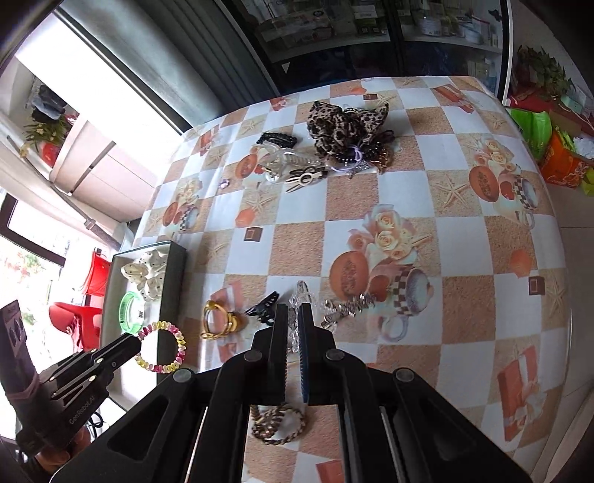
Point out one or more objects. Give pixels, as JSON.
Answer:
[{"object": "pink-yellow coiled plastic bracelet", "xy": [163, 345]}]

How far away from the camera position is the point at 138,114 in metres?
0.455

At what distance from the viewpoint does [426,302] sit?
189 millimetres

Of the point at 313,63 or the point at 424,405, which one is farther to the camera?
the point at 313,63

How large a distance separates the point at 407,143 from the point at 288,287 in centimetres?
24.6

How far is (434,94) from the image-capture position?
0.259m

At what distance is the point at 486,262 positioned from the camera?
0.561 feet

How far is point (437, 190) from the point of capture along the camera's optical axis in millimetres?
219

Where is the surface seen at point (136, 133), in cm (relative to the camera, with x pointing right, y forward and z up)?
(-48.7, 52.5, 37.7)

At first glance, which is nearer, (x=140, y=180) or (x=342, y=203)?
(x=342, y=203)

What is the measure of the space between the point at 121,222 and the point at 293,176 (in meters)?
1.841

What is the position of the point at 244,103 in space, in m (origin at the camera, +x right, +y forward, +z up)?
(-0.135, 0.550, 0.433)

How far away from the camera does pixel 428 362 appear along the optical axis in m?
0.169

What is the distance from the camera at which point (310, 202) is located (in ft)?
0.920

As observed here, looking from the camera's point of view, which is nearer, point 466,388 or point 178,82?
point 466,388

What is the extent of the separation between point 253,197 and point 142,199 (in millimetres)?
1226

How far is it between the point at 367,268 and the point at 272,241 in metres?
0.120

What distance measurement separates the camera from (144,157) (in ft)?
2.088
